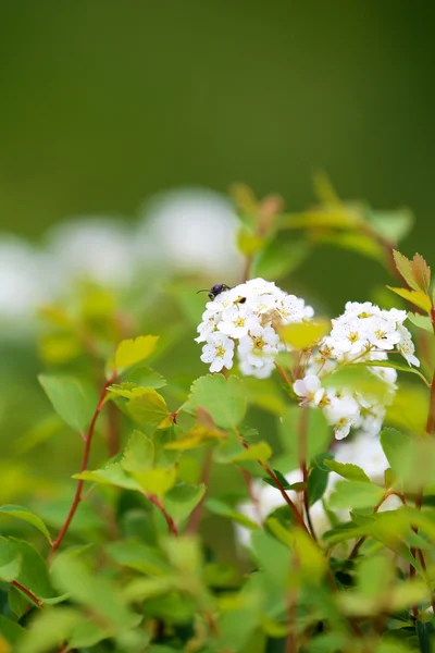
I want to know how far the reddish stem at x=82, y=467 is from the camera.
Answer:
Depth: 279 mm.
